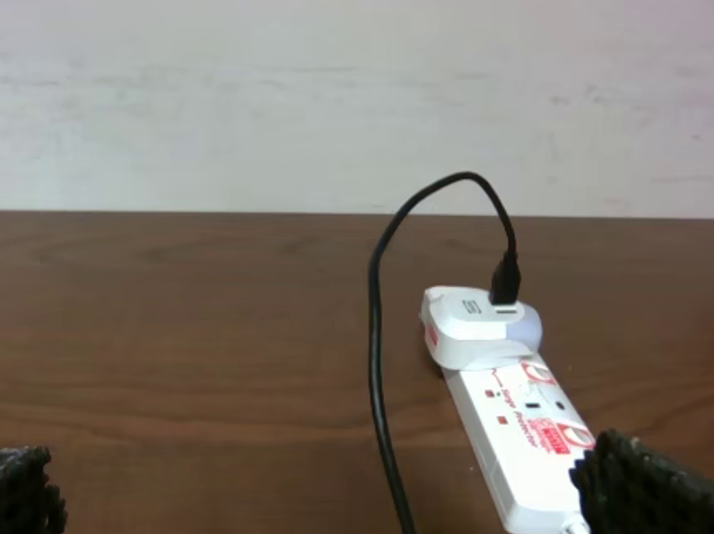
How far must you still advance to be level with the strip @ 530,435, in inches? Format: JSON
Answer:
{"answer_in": 6.5}
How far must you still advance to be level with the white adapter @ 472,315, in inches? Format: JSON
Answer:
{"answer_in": 9.1}
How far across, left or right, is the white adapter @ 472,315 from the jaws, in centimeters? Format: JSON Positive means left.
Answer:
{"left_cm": -10.6}
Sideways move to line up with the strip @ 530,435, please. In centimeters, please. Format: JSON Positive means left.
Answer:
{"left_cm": -12.5}
